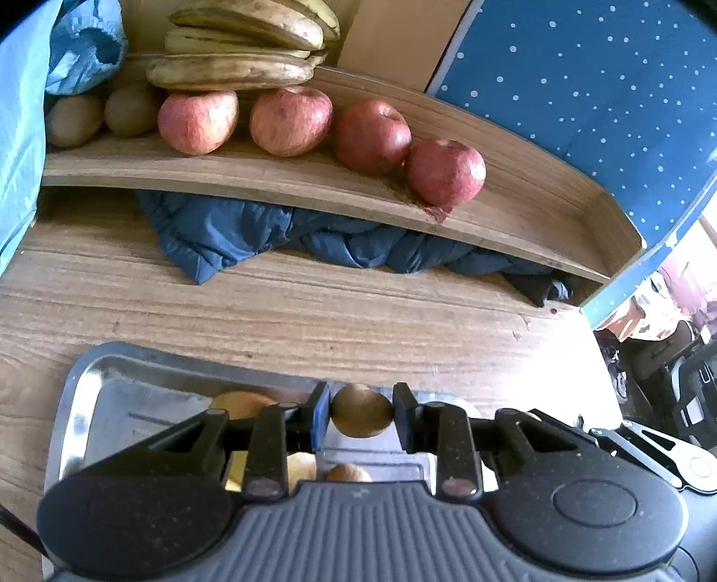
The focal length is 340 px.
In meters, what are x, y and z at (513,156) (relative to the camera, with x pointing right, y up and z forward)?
(0.172, 0.173, 0.320)

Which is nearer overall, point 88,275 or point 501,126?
point 88,275

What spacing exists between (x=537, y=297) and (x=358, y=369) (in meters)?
0.245

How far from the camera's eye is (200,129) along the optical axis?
19.3 centimetres

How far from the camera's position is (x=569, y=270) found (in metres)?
0.326

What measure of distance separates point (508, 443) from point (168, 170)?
0.268m

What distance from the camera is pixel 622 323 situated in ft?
3.843

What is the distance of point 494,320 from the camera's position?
32.4 cm

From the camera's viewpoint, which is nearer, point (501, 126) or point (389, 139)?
point (389, 139)

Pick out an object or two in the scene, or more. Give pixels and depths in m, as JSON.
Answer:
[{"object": "small brown kiwi", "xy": [361, 410], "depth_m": 0.141}, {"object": "shiny metal tray", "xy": [103, 381], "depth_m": 0.171}, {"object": "dark blue cloth", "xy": [251, 233], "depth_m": 0.251}]

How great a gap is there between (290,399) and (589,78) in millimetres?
422

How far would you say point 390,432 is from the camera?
8.86 inches

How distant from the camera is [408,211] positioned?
0.867 feet

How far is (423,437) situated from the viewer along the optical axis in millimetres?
102

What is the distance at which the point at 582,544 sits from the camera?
3.5 centimetres

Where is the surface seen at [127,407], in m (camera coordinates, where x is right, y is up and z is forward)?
(-0.154, -0.064, 0.172)

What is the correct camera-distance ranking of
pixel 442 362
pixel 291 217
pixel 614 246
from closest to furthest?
1. pixel 291 217
2. pixel 442 362
3. pixel 614 246

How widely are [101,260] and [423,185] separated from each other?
0.929 ft
